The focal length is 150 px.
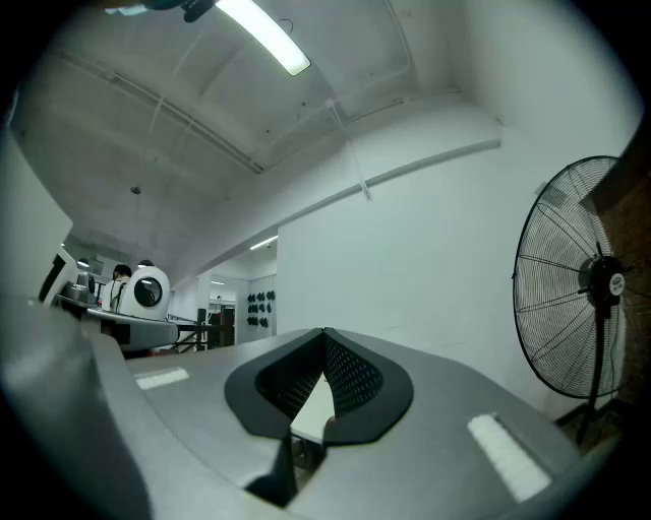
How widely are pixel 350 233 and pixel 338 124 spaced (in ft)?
4.459

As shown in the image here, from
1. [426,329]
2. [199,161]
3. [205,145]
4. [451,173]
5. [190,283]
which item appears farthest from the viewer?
[190,283]

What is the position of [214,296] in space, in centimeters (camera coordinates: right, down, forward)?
(-330.9, 124.7, 385.7)

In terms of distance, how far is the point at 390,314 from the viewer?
0.859m

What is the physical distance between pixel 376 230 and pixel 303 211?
2.475 feet

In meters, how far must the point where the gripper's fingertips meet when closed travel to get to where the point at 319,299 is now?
1.077

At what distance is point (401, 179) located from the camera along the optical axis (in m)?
1.064

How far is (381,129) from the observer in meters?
1.239

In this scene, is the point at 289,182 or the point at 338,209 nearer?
the point at 338,209

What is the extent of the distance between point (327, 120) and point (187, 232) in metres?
4.347

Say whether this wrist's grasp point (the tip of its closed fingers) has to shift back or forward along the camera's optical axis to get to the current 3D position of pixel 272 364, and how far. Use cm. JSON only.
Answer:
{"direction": "back", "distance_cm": 4.1}

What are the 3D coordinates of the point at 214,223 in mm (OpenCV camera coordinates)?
(-2489, -666, 2933)

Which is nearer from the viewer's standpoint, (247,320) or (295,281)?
(295,281)

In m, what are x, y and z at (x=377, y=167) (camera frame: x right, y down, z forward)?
(0.427, -0.723, 1.140)

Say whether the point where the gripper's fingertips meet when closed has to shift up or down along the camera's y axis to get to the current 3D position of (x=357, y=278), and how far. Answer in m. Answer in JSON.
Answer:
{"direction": "down", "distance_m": 0.118}

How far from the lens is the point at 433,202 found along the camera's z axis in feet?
2.933

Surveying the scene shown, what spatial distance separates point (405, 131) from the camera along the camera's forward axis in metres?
1.095

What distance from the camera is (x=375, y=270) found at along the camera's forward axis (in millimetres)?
983

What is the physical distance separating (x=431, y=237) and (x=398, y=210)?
11.80 inches

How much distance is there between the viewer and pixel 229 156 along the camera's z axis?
1.847 metres

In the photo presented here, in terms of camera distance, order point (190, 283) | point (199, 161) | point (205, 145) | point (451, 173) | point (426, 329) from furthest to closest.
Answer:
1. point (190, 283)
2. point (199, 161)
3. point (205, 145)
4. point (451, 173)
5. point (426, 329)

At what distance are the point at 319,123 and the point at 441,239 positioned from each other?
197.4 centimetres

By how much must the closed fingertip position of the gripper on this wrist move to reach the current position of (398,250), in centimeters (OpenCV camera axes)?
(47.4, -7.6, 83.6)

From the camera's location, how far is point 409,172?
1043 millimetres

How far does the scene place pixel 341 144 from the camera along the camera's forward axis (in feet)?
4.792

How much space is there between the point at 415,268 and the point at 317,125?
205.7 cm
